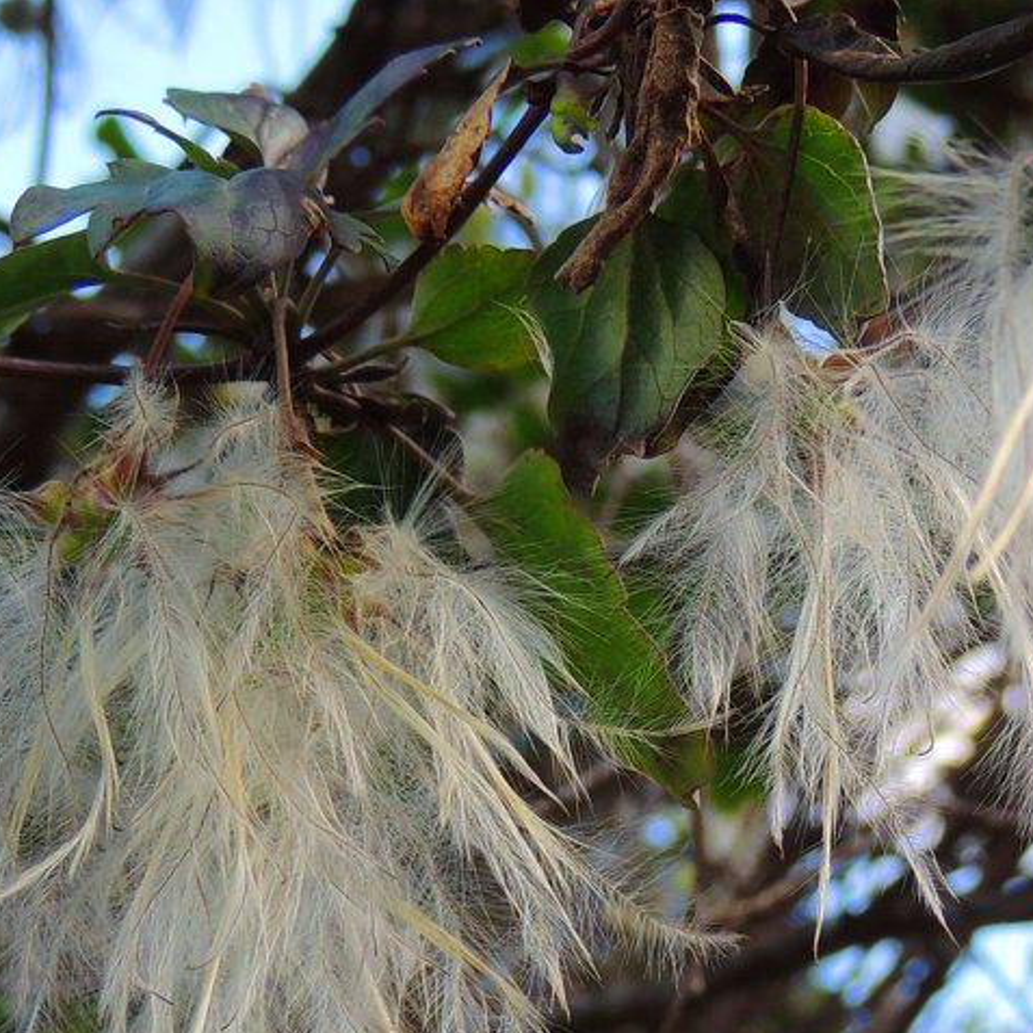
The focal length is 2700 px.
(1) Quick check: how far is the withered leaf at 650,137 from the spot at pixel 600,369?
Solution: 2.1 cm
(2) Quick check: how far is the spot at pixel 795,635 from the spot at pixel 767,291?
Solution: 2.9 cm
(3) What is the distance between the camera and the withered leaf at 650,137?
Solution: 20.8 cm
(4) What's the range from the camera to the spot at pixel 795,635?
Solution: 22.5 cm
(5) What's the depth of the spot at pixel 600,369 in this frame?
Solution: 21.8 cm
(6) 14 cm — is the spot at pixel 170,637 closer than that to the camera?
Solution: no
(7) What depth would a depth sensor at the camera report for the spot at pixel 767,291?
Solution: 22.7 cm
